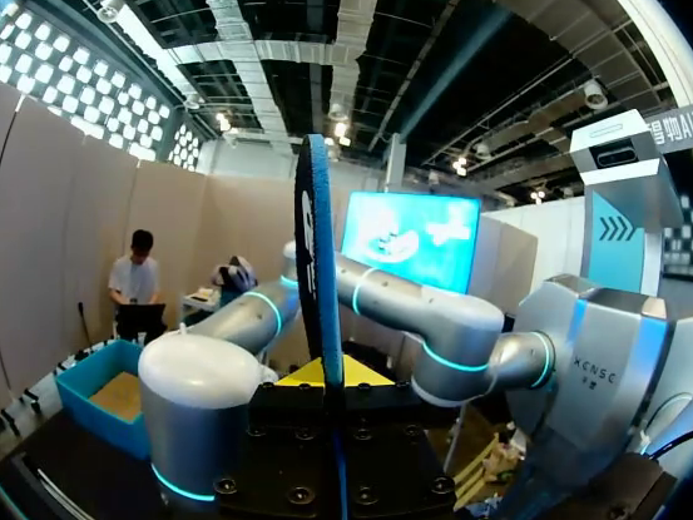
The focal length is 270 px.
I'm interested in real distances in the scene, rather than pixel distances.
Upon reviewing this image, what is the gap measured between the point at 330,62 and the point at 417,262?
4.090 m

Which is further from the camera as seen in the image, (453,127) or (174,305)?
(453,127)

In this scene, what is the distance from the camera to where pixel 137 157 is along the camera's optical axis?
1.751 m

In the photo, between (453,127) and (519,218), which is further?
(453,127)

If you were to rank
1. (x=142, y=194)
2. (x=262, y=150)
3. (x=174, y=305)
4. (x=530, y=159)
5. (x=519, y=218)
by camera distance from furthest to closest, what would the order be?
(x=262, y=150), (x=530, y=159), (x=519, y=218), (x=174, y=305), (x=142, y=194)

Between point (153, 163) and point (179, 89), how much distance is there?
4.465 meters

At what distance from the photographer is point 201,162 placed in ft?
22.054

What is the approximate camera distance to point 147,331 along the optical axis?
161.5cm

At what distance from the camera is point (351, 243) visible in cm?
212.6

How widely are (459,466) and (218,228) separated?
9.913 ft

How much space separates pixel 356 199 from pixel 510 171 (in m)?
5.694

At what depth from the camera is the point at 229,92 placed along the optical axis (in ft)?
16.614

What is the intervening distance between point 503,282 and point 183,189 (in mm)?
3414

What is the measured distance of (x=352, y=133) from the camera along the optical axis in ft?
21.815

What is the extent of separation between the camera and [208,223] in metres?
2.494

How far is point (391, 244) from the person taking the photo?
6.303 ft

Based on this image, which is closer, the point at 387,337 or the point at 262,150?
the point at 387,337

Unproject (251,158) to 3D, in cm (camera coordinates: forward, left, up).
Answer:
(700.1, 276.8, 296.9)

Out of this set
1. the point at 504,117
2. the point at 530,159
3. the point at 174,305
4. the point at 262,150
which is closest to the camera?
the point at 174,305

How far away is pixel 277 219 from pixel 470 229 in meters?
1.696

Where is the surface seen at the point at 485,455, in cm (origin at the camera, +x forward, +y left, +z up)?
(143.8, -110.5, -152.9)

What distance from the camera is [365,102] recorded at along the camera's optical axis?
5.494m

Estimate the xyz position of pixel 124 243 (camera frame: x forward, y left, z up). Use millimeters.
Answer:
(1815, 2044, 141)
